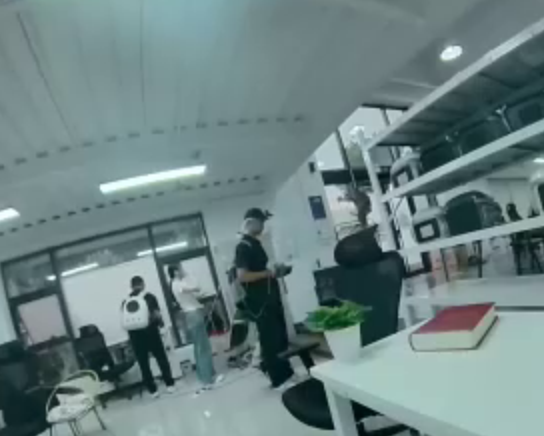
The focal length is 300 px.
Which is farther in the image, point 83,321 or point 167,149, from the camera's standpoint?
point 83,321

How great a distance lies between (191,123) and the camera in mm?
3511

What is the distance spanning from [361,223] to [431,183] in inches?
183.18

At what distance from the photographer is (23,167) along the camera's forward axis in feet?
9.853

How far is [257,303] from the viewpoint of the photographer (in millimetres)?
2829

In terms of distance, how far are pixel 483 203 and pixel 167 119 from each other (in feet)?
10.040

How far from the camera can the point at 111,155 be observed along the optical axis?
3530mm

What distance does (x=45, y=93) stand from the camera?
7.329 ft

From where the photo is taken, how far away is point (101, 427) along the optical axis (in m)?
2.761

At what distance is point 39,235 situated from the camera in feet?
15.216

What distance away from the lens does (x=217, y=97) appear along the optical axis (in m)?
3.188

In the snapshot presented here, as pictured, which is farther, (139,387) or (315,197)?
(315,197)

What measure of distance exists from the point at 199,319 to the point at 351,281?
2728 millimetres

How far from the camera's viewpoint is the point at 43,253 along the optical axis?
4.793 meters

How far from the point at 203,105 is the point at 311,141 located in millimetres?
1828

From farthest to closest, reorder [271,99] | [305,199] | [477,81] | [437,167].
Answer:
[305,199] → [271,99] → [437,167] → [477,81]

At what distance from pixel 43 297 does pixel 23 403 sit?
3.236 m

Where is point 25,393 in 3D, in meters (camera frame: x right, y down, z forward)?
(-2.284, 1.428, 2.000)

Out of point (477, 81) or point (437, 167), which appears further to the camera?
point (437, 167)

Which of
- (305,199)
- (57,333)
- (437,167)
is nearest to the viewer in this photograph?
(437,167)

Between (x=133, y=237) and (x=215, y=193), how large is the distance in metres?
1.708

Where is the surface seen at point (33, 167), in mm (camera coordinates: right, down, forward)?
(-2715, -716, 3079)

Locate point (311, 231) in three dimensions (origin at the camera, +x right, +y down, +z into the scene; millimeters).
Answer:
(771, 244, 6024)
